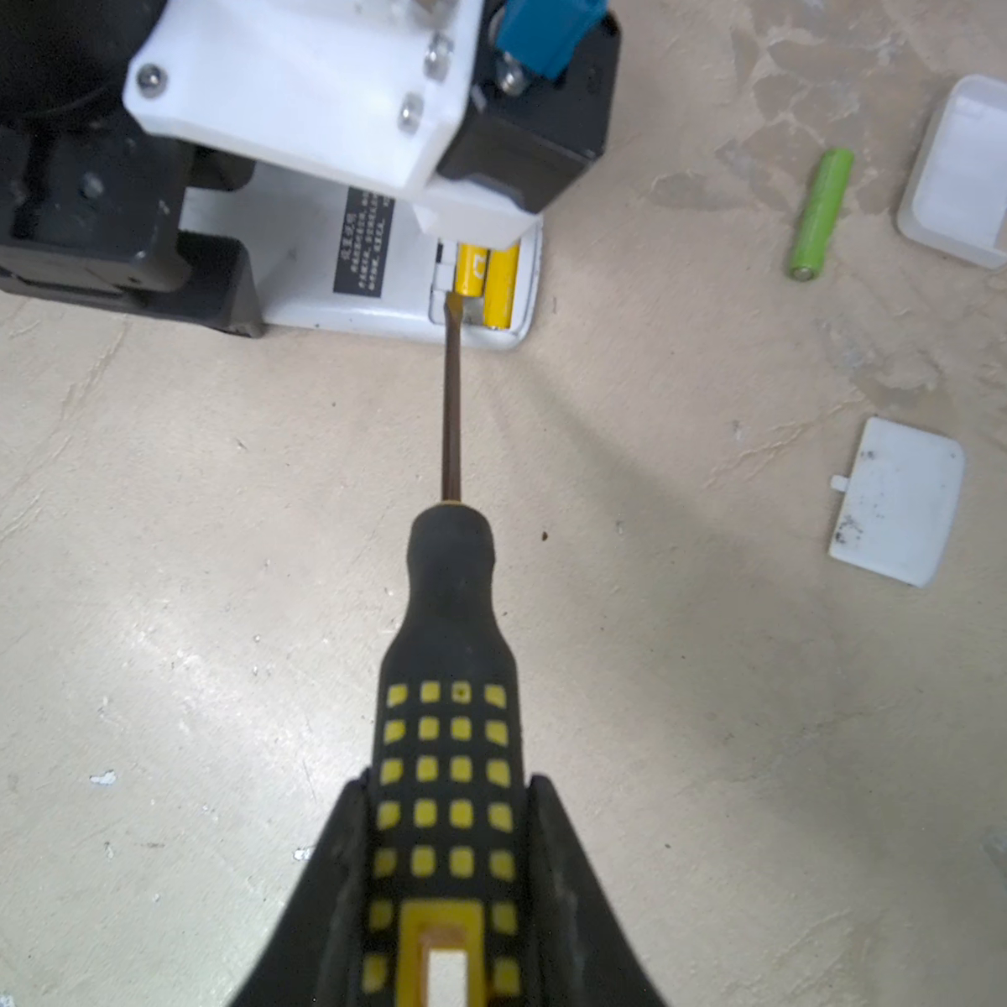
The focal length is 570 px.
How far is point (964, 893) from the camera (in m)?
0.189
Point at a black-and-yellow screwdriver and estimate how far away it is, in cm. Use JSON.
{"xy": [448, 883], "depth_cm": 6.8}
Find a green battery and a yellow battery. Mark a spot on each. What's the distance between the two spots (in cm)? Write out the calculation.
Green battery: pixel (834, 169), depth ≈ 20.0 cm
Yellow battery: pixel (510, 278), depth ≈ 19.6 cm
Gap across the image ≈ 12.0 cm
Depth gap = 20.0 - 19.6 = 0.4 cm
Total distance = √(gap across the image² + depth gap²) = √(12.0² + 0.4²) = 12.0 cm
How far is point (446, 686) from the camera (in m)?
0.083
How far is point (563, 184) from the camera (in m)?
0.124
